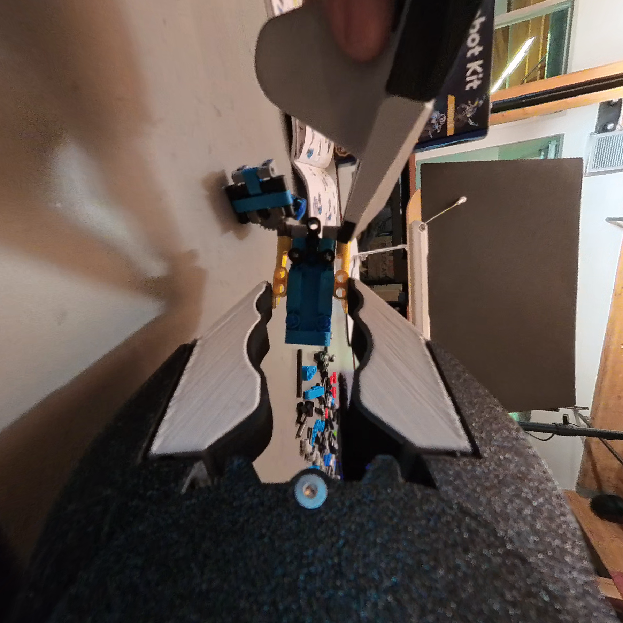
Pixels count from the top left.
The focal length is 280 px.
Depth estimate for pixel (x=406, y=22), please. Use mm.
71 mm
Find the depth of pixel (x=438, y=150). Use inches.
128.4 in
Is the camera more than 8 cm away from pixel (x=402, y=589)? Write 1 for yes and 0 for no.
0
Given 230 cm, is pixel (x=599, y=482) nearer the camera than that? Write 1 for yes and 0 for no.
0
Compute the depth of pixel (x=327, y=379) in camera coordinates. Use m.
0.370 m
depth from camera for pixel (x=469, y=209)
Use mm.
465 mm
